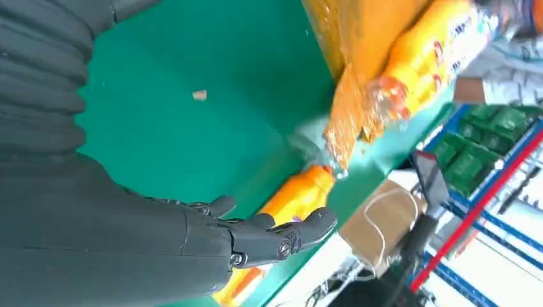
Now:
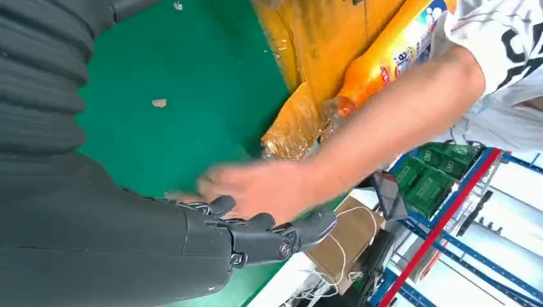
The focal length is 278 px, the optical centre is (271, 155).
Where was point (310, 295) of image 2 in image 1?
[345, 276]
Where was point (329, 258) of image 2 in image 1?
[366, 241]
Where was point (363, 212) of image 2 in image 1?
[401, 195]
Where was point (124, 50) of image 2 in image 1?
[165, 43]
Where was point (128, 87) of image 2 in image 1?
[170, 81]
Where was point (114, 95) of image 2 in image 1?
[156, 91]
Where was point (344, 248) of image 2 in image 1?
[382, 232]
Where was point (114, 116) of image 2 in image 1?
[158, 112]
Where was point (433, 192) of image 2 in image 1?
[474, 170]
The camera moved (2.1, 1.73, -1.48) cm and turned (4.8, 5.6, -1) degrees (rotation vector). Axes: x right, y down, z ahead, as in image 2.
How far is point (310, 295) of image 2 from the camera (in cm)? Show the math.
Match in image 1: (345, 276)
Lens distortion: small
Corrected for the turn = (345, 276) rotated by (-4.8, -5.6, 1) degrees = (317, 303)
Parallax in y = 303 − 295 = 8 px, too small to triangulate
Depth ≈ 99.3 cm
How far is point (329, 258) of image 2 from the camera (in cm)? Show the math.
Match in image 1: (366, 241)
Lens distortion: small
Corrected for the turn = (366, 241) rotated by (-4.8, -5.6, 1) degrees = (337, 266)
Parallax in x = 337 − 329 = 8 px, too small to triangulate
Depth ≈ 74.6 cm
